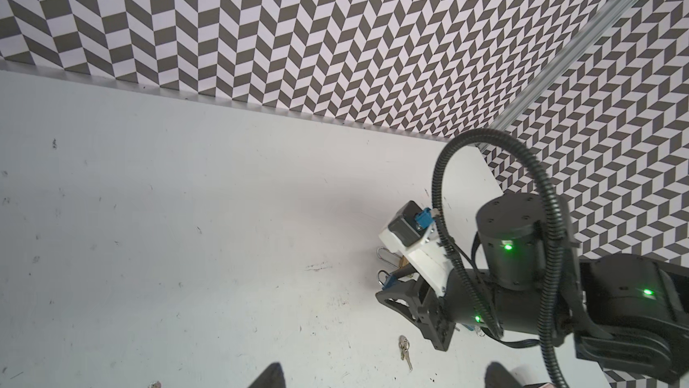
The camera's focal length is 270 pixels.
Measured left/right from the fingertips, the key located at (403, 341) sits 3.6 centimetres right.
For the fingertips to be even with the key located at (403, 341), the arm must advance 22.9 centimetres.
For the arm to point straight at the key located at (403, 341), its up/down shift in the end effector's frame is 24.4 centimetres down.
